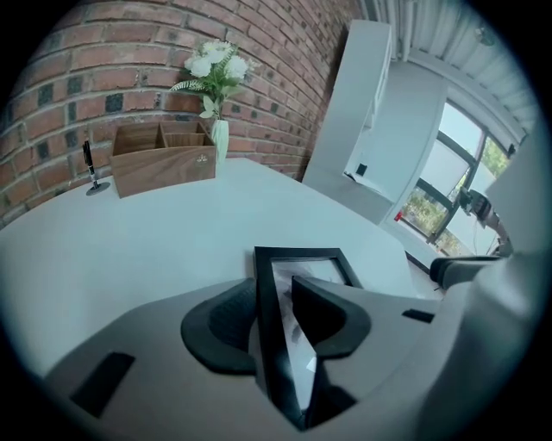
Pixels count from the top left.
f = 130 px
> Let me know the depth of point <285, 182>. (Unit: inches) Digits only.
14.3
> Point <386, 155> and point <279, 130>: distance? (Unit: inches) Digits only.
59.8
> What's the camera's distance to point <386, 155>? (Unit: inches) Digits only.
47.0
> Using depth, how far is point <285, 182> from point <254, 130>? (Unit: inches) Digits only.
11.2
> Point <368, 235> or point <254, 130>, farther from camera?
point <254, 130>
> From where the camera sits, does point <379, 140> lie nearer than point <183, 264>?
nope
